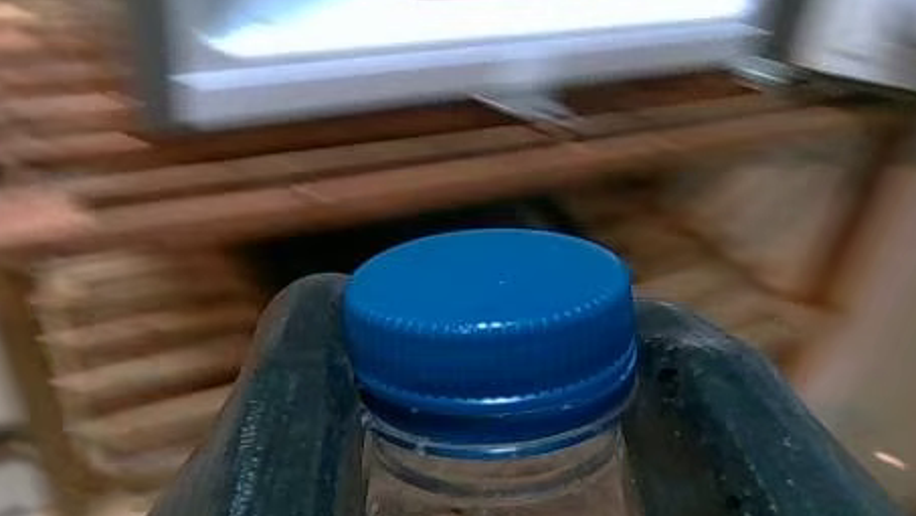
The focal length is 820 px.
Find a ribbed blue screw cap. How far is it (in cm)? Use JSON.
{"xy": [492, 320], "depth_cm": 7.0}
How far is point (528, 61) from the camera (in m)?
0.441
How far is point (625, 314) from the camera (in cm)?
7.5
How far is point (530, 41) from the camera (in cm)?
44.0
